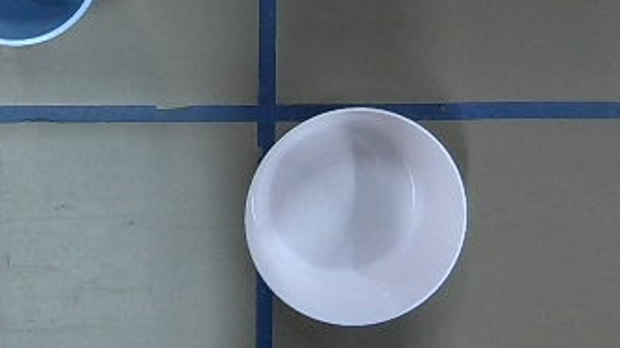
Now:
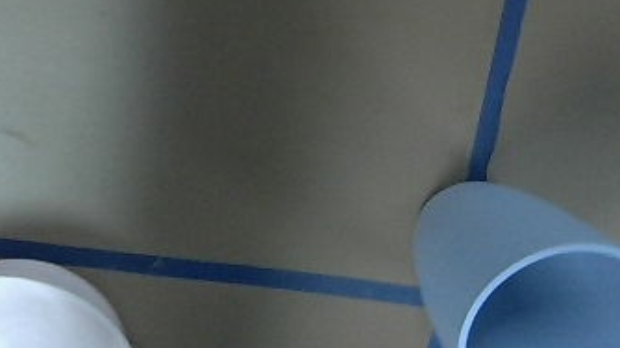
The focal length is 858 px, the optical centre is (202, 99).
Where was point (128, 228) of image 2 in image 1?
[417, 83]
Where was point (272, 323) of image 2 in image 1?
[539, 147]
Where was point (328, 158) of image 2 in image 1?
[567, 3]
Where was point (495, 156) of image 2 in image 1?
out of view
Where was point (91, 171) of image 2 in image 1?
[384, 39]
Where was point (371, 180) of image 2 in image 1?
[603, 17]
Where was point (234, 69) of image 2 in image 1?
out of view
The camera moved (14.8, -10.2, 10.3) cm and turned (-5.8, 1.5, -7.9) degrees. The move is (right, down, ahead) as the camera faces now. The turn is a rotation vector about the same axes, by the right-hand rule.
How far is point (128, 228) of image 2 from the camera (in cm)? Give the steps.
Match in image 1: (417, 83)
Lens distortion: small
With the camera's turn undone = (417, 83) rotated by (5.8, -1.5, 7.9) degrees = (401, 25)
Disparity in x = 401 - 128 = 273 px
Pixels from centre = 401 - 202 = 199 px
Depth = (focal length * move right - pixels from centre * move ahead) / disparity = (858 * 14.8 - 199 * 10.3) / 273 = (12698.4 - 2049.7) / 273 = 10648.7 / 273 = 39.0 cm
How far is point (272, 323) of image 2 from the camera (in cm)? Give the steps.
Match in image 1: (539, 147)
Lens distortion: small
With the camera's turn undone = (539, 147) rotated by (5.8, -1.5, 7.9) degrees = (509, 104)
Disparity in x = 509 - 272 = 237 px
Pixels from centre = 509 - 202 = 307 px
Depth = (focal length * move right - pixels from centre * move ahead) / disparity = (858 * 14.8 - 307 * 10.3) / 237 = (12698.4 - 3162.1) / 237 = 9536.3 / 237 = 40.2 cm
